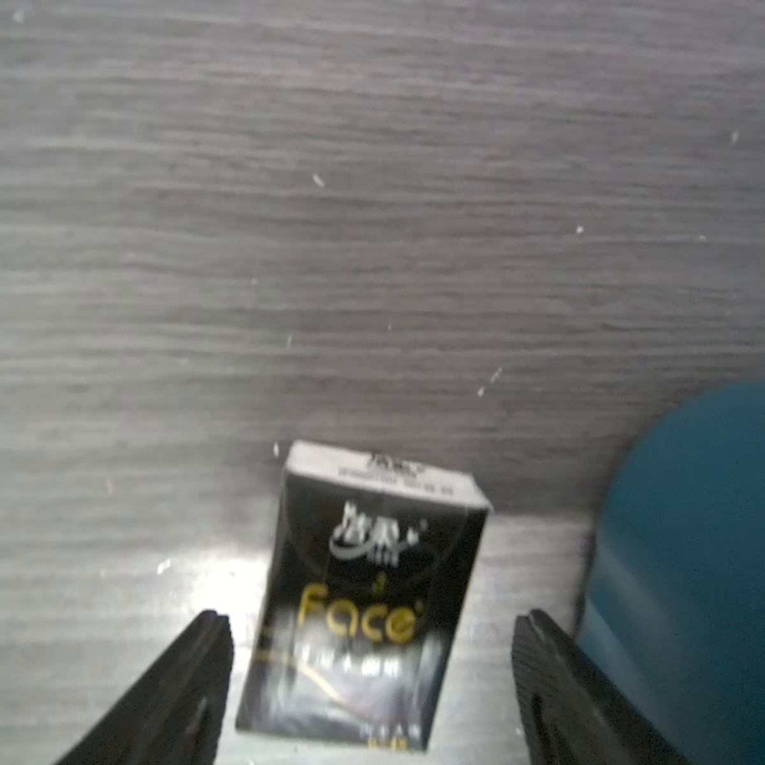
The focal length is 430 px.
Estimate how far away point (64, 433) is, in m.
0.108
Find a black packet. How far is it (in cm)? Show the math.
Pixel: (379, 530)
Opposite edges: (268, 583), (458, 619)
Apparent size = sqrt((458 - 268)^2 + (619 - 583)^2) = 193 px
True size ≈ 4.4 cm
Depth = focal length * true size / apparent size = 430 * 4.4 / 193 = 9.8 cm
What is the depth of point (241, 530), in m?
0.115
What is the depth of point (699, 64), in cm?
10.3
